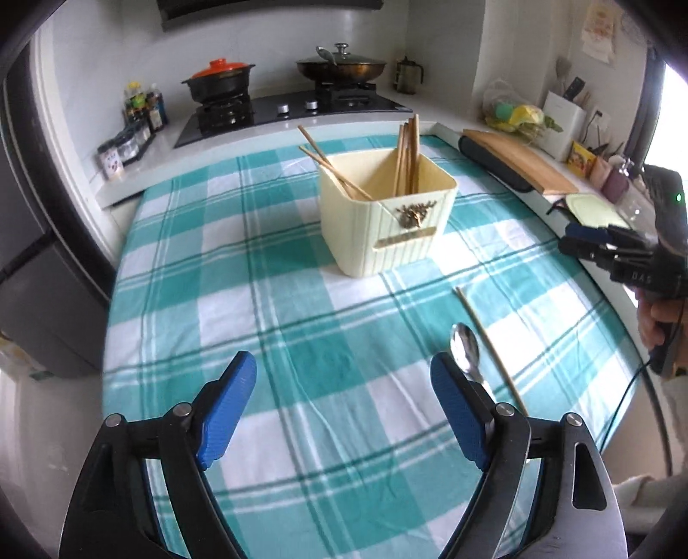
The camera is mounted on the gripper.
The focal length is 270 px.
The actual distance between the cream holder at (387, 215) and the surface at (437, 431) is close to 24 centimetres.
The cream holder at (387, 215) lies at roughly 29 centimetres from the camera.
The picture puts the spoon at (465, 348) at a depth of 28 centimetres.
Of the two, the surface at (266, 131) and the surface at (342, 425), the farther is the surface at (266, 131).
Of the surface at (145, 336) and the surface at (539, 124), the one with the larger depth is the surface at (539, 124).
